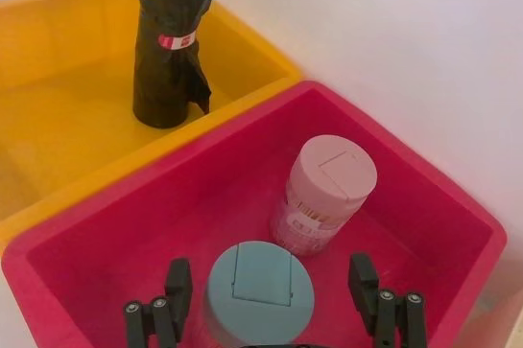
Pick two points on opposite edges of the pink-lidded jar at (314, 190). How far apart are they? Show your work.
Physical span ~ 4.5 cm
Edge pixels: (290, 173), (350, 217)
Span in pixels = sqrt((350 - 290)**2 + (217 - 173)**2) = 74 px
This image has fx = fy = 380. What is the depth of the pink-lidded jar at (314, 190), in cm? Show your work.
Depth = focal length * physical span / span in pixels = 380 * 4.5 / 74 = 23.1 cm
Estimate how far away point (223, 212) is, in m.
0.277
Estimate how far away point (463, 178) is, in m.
0.263
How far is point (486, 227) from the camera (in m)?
0.243
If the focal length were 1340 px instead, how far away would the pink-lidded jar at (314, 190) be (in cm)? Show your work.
Depth = focal length * physical span / span in pixels = 1340 * 4.5 / 74 = 81.5 cm
